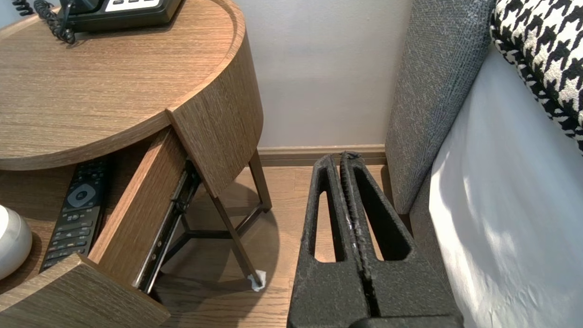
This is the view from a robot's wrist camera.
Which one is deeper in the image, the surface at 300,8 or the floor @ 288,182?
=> Probably the floor @ 288,182.
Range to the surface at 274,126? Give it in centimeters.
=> Estimated at 84.4 centimeters.
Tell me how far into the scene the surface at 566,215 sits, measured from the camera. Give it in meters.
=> About 0.234 meters.
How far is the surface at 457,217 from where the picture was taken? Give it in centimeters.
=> The camera is 41.6 centimeters from the surface at 457,217.
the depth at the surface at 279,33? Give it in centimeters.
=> The camera is 61.4 centimeters from the surface at 279,33.
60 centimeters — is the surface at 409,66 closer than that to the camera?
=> Yes
